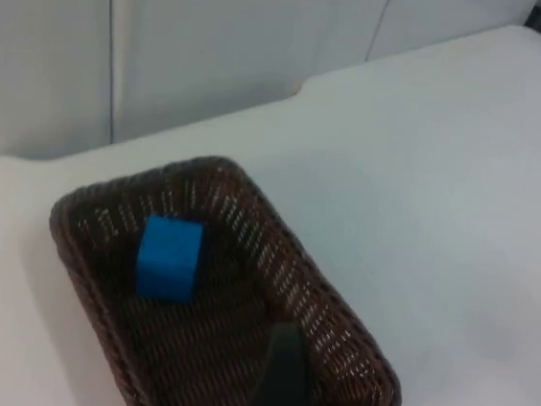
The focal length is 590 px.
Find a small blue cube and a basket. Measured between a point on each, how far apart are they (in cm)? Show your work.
Small blue cube: at (167, 261), depth ≈ 48.4 cm
Basket: at (186, 362), depth ≈ 49.1 cm
Offset in the image plane ≈ 8.6 cm
Depth offset = 49.1 - 48.4 = 0.7 cm
Total distance = √(offset in the image plane² + depth offset²) = √(8.6² + 0.7²) = 8.6 cm
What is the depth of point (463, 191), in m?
0.719
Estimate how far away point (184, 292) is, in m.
0.506
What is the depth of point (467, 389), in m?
0.531
